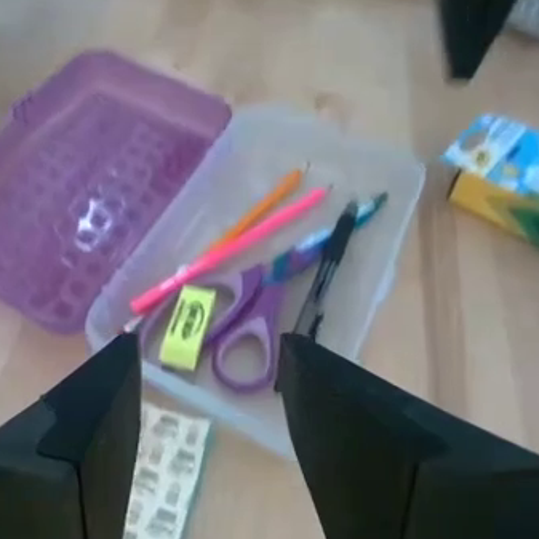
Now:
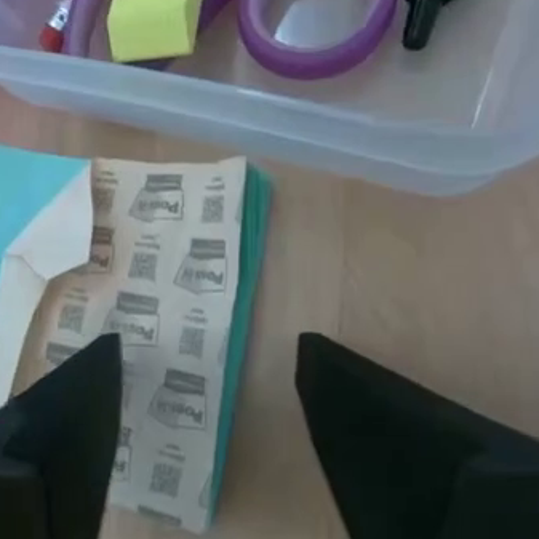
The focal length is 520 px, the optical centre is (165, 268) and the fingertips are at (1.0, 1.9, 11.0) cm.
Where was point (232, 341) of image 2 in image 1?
[192, 501]
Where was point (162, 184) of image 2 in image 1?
[168, 421]
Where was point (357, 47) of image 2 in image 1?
[258, 384]
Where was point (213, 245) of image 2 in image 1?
[189, 455]
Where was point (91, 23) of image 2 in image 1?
[150, 339]
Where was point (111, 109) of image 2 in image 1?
[153, 384]
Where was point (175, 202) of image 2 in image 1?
[174, 431]
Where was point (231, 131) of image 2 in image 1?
[207, 410]
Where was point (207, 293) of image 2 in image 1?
[182, 477]
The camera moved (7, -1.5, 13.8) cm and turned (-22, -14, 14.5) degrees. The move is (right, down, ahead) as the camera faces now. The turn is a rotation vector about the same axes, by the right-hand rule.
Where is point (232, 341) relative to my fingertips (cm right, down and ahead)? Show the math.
Match in image 1: (192, 501)
Lens distortion: small
Without the rotation = (192, 501) rotated by (22, 14, -14.5) degrees = (348, 265)
Shift in x = 348 - 232 = 116 px
Pixels from centre = 348 - 165 = 183 px
Depth = (focal length * move right - pixels from centre * move ahead) / shift = (520 * 7 - 183 * 13.8) / 116 = (3640 - 2525.4) / 116 = 1114.6 / 116 = 9.6 cm
Right of the camera = (x - centre x) * depth / focal length = (232 - 165) * 9.6 / 520 = 1.2 cm
Down from the camera = (y - centre y) * depth / focal length = (341 - 268) * 9.6 / 520 = 1.3 cm
From the fingertips = (right, down, depth) - fingertips = (1.2, 1.3, 9.6) - (1.0, 1.9, 11.0) = (0.2, -0.6, -1.4) cm
Would the fingertips close on that exact spot? yes
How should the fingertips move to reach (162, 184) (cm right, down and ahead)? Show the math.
Match in image 1: (168, 421)
Lens distortion: small
Without the rotation = (168, 421) rotated by (22, 14, -14.5) degrees = (309, 198)
Shift in x = 309 - 162 = 147 px
Pixels from centre = 309 - 165 = 144 px
Depth = (focal length * move right - pixels from centre * move ahead) / shift = (520 * 7 - 144 * 13.8) / 147 = (3640 - 1987.2) / 147 = 1652.8 / 147 = 11.2 cm
Right of the camera = (x - centre x) * depth / focal length = (162 - 165) * 11.2 / 520 = -0.1 cm
Down from the camera = (y - centre y) * depth / focal length = (184 - 268) * 11.2 / 520 = -1.8 cm
From the fingertips = (right, down, depth) - fingertips = (-0.1, -1.8, 11.2) - (1.0, 1.9, 11.0) = (-1.1, -3.7, 0.2) cm
Would the fingertips close on that exact spot? no
